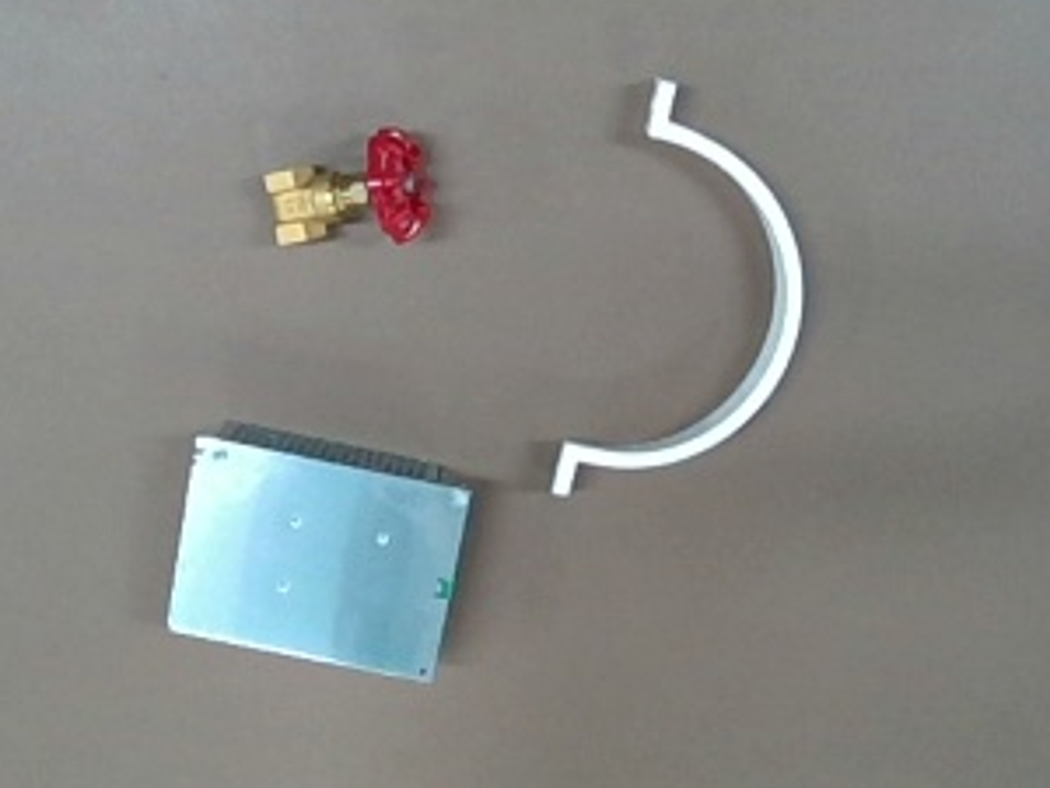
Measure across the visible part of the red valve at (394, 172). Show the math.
True size ≈ 5.1 cm
Edges: (386, 127), (406, 241)
Apparent size = √((406 - 386)² + (241 - 127)²) = 116 px
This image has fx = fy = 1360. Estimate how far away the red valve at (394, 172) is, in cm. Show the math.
Depth = focal length × true size / apparent size = 1360 × 5.1 / 116 = 59.8 cm
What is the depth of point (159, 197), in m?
0.65
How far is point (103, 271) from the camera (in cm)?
65.5
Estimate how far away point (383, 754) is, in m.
0.70
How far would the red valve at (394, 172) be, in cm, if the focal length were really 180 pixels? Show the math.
Depth = focal length × true size / apparent size = 180 × 5.1 / 116 = 7.9 cm
